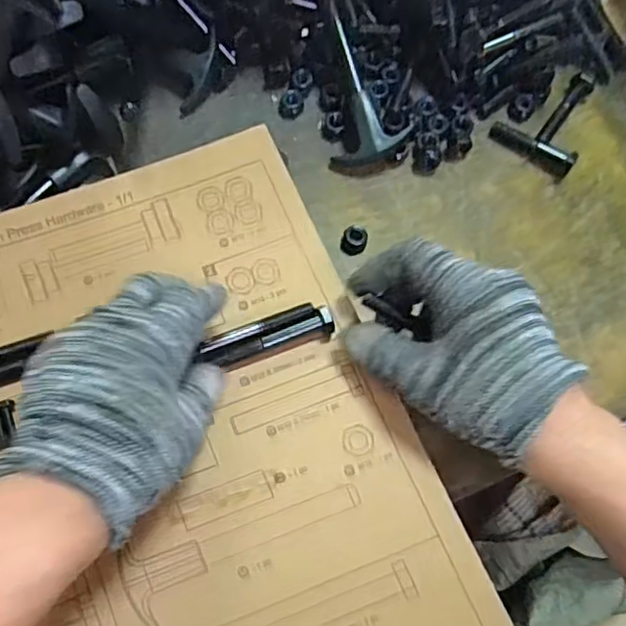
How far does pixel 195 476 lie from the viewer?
315mm

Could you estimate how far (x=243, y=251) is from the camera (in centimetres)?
37.7

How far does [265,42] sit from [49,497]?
14.23 inches

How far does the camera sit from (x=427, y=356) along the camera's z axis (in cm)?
31.0

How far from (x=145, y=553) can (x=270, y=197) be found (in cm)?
22.3

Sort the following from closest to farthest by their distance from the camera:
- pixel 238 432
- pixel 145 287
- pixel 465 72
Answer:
pixel 145 287
pixel 238 432
pixel 465 72

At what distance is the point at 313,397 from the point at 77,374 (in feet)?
0.46

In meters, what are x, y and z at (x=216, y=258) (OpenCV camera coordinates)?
(-0.059, -0.031, 0.373)

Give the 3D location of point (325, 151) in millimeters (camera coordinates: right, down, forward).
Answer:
(6, -108, 454)

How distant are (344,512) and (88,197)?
0.24 metres

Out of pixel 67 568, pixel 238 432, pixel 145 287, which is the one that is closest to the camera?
pixel 67 568

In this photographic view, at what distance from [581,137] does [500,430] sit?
27.6 cm

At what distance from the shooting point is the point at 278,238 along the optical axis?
1.251 ft

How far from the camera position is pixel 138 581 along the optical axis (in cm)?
28.6

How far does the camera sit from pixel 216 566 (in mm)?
295

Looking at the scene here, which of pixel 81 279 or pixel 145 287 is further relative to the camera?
pixel 81 279

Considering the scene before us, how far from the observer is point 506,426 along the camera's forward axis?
0.959 feet

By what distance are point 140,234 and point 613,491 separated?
0.29 m

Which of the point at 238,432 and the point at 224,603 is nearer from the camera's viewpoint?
the point at 224,603

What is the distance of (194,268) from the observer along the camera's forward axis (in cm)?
36.9

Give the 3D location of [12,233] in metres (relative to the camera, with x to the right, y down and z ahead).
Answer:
(-0.181, -0.047, 0.363)

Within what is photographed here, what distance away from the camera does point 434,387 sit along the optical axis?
0.998 feet

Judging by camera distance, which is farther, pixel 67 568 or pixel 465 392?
pixel 465 392
